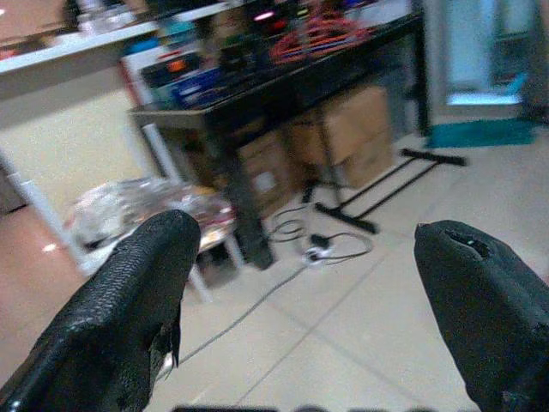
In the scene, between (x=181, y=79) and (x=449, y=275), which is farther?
(x=181, y=79)

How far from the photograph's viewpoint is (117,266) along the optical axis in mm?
67

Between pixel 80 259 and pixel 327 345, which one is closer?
pixel 327 345

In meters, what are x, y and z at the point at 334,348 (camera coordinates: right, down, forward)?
(0.164, 0.424, 1.039)

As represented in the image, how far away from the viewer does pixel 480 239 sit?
79 millimetres

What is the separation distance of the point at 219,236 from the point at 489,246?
1179 mm

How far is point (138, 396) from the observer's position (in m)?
0.07

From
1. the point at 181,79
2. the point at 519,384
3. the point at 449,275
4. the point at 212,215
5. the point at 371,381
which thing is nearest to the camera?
the point at 519,384

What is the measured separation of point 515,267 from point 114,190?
1500 millimetres

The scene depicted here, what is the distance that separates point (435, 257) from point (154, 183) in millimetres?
1370

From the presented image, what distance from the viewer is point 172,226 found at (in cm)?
9.1

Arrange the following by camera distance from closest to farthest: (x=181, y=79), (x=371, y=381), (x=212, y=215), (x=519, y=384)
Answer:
(x=519, y=384), (x=371, y=381), (x=212, y=215), (x=181, y=79)

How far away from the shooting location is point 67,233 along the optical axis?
4.262ft

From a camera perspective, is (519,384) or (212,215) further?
(212,215)

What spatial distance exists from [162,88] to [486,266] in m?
1.50

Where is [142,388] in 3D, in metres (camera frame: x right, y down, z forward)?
(-0.028, 0.037, 0.071)

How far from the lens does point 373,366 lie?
38.02 inches

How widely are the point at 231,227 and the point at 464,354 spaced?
1.19 metres

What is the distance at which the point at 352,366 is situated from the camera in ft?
3.21

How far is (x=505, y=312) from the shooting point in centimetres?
6.7

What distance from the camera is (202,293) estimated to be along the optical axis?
1298 millimetres

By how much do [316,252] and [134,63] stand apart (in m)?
1.07

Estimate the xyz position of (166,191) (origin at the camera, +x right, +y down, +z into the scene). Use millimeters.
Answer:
(-401, -46, 1249)
